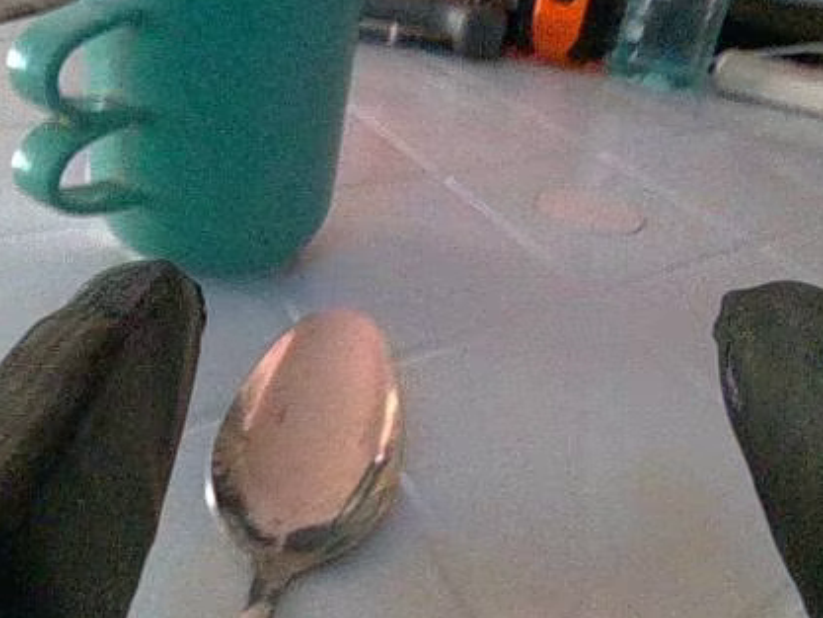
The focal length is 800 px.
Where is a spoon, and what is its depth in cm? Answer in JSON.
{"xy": [306, 427], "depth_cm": 17.6}
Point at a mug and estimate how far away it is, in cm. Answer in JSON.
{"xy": [220, 91], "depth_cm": 20.2}
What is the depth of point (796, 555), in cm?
8.3
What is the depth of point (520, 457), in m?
0.20
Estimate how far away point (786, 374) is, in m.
0.09
